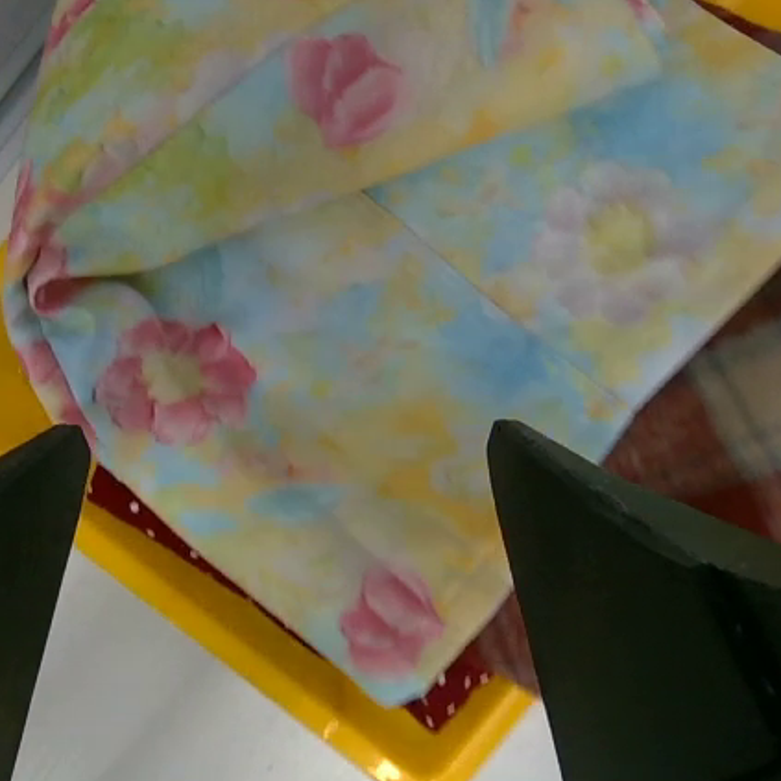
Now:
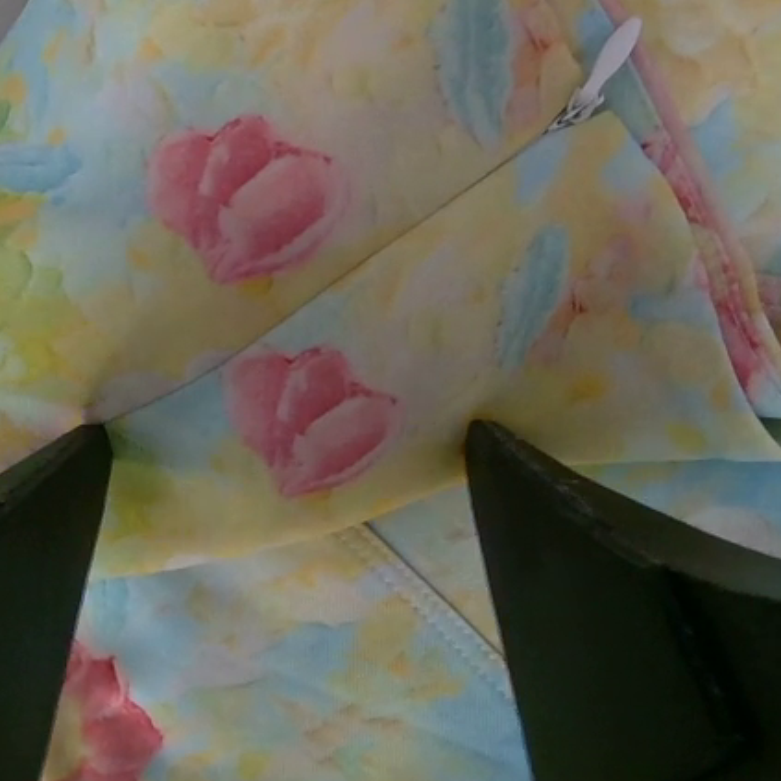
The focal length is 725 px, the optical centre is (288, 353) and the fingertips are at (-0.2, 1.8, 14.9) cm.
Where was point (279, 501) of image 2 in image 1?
[325, 153]
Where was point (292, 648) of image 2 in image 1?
[340, 303]
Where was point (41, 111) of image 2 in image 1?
out of view
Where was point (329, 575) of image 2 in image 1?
[361, 248]
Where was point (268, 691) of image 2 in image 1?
[326, 335]
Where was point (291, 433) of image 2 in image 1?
[332, 98]
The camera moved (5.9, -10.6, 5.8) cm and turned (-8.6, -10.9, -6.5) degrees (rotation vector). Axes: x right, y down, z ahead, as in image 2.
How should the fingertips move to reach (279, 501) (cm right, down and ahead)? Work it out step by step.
Match in image 1: (325, 153)
Lens distortion: small
Without the rotation = (325, 153) rotated by (8.6, 10.9, 6.5) degrees = (504, 35)
Shift in y = 35 - 501 = -466 px
Pixels from centre = 35 - 353 = -318 px
Depth = (focal length × move down - pixels from centre × move ahead) / shift = (725 × (-10.6) - (-318) × 5.8) / (-466) = (-7685 - (-1844.4)) / (-466) = -5840.6 / (-466) = 12.5 cm
Right of the camera = (x - centre x) × depth / focal length = (279 - 288) × 12.5 / 725 = -0.2 cm
Down from the camera = (y - centre y) × depth / focal length = (501 - 353) × 12.5 / 725 = 2.6 cm
From the fingertips = (right, down, depth) - fingertips = (-0.2, 2.6, 12.5) - (-0.2, 1.8, 14.9) = (0.0, 0.8, -2.4) cm
Is that point where the fingertips would close? maybe
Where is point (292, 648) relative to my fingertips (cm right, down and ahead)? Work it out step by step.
Match in image 1: (340, 303)
Lens distortion: small
Without the rotation = (340, 303) rotated by (8.6, 10.9, 6.5) degrees = (497, 203)
Shift in y = 203 - 648 = -445 px
Pixels from centre = 203 - 353 = -150 px
Depth = (focal length × move down - pixels from centre × move ahead) / shift = (725 × (-10.6) - (-150) × 5.8) / (-445) = (-7685 - (-870)) / (-445) = -6815 / (-445) = 15.3 cm
Right of the camera = (x - centre x) × depth / focal length = (292 - 288) × 15.3 / 725 = 0.1 cm
Down from the camera = (y - centre y) × depth / focal length = (648 - 353) × 15.3 / 725 = 6.2 cm
From the fingertips = (right, down, depth) - fingertips = (0.1, 6.2, 15.3) - (-0.2, 1.8, 14.9) = (0.3, 4.4, 0.4) cm
Is that point where the fingertips would close? no
